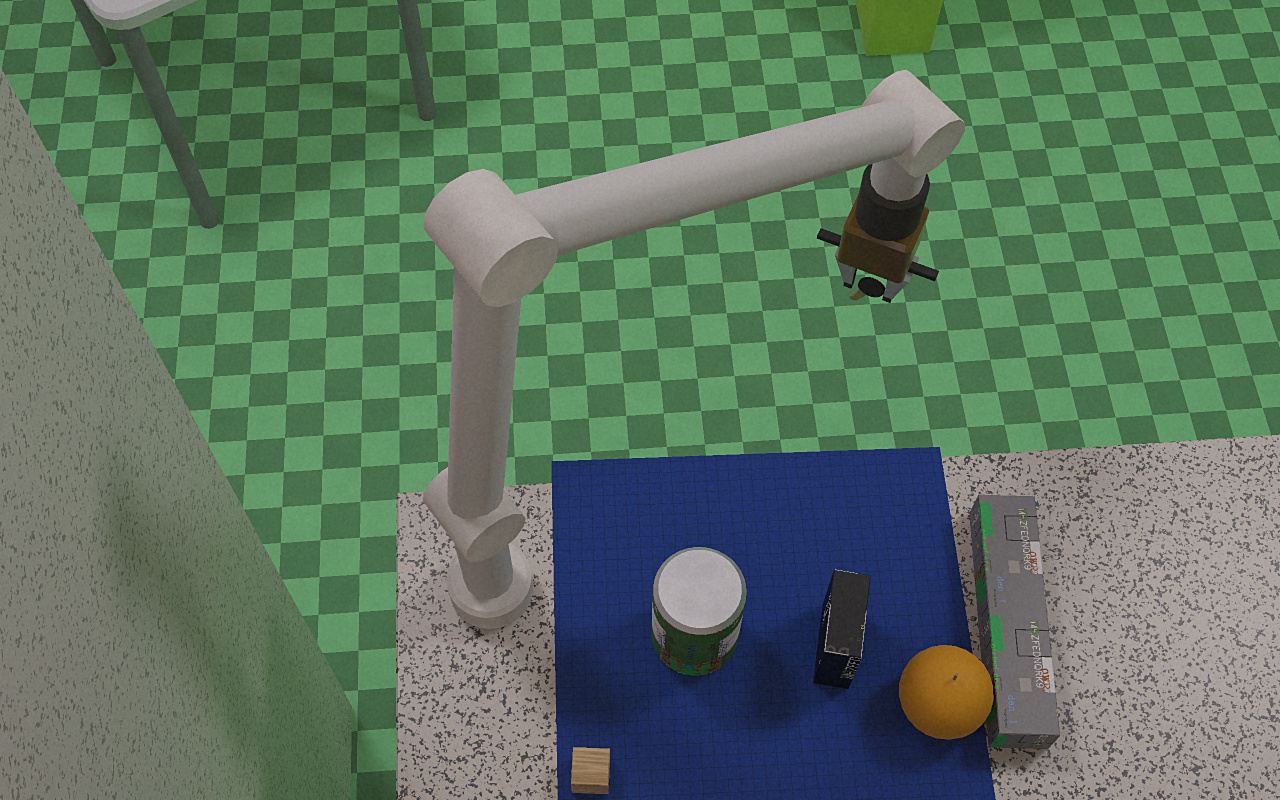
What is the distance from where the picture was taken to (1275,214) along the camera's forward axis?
2.278m

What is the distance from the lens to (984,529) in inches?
50.11

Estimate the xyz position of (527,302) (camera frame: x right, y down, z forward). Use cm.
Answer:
(-16.6, -14.4, 219.1)

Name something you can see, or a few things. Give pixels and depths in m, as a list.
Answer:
- key (868, 288): 1.318 m

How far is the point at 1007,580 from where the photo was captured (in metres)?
1.251

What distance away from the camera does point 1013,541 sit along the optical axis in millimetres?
1268

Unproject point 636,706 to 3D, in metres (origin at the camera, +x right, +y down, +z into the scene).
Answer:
(-0.003, 0.256, 1.238)

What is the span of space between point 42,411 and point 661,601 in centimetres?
49.8

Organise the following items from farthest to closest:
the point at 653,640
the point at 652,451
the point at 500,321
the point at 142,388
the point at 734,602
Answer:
1. the point at 652,451
2. the point at 653,640
3. the point at 734,602
4. the point at 142,388
5. the point at 500,321

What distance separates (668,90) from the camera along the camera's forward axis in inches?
93.91

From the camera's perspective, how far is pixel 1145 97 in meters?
2.387

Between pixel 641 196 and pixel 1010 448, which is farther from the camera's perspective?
pixel 1010 448

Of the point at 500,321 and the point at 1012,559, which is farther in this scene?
the point at 1012,559

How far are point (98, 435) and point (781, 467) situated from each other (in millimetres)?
616

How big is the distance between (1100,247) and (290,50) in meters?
1.325

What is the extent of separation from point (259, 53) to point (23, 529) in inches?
68.45

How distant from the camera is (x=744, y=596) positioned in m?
1.171

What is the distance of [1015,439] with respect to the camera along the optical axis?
6.853 feet
